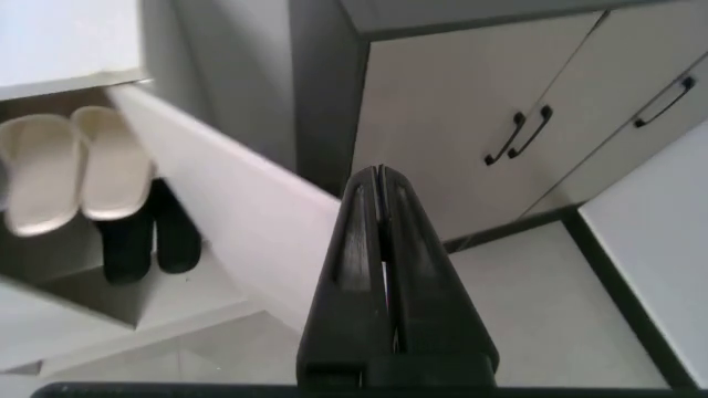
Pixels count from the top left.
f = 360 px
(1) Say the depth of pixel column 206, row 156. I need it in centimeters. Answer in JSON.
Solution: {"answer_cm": 29.2}
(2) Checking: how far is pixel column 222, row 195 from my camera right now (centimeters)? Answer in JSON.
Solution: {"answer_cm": 34.7}
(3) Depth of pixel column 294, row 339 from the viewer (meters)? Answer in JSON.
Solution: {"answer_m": 0.925}
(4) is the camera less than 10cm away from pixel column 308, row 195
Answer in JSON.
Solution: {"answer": false}
